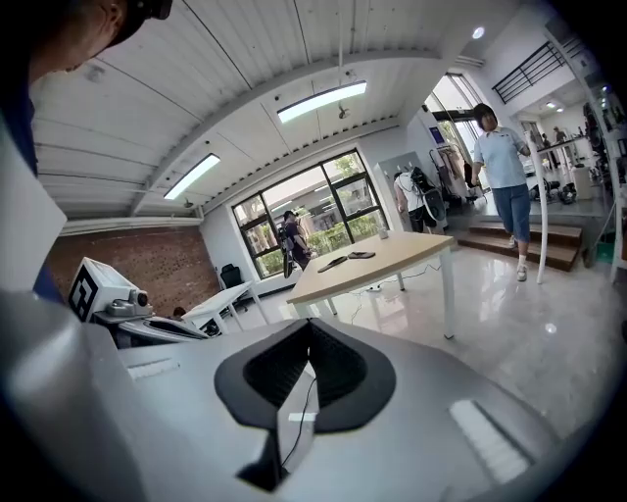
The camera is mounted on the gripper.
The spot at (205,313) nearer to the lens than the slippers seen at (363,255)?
no
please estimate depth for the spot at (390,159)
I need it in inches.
92.7in
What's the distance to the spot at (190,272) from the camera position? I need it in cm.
279.6cm
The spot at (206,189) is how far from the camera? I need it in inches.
105.8in
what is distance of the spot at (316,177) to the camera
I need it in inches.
127.6in
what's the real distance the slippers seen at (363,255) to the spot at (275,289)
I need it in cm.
288.8cm
